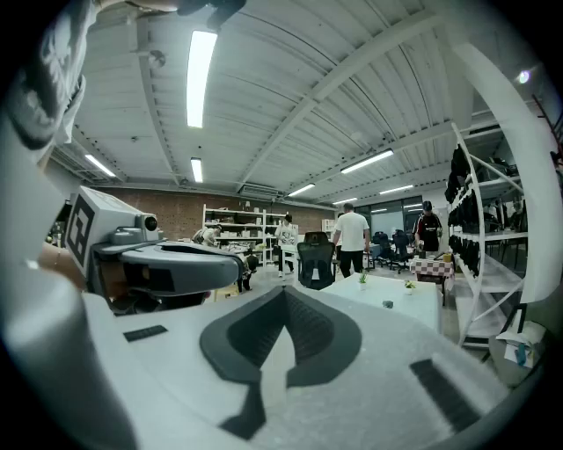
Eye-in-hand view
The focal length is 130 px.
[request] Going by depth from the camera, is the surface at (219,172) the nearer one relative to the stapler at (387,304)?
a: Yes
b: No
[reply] b: No
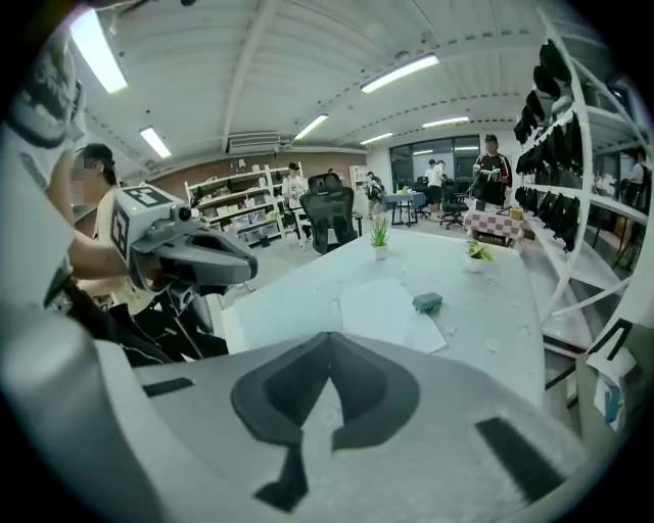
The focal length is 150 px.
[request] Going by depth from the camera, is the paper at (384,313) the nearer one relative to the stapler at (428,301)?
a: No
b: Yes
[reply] a: No
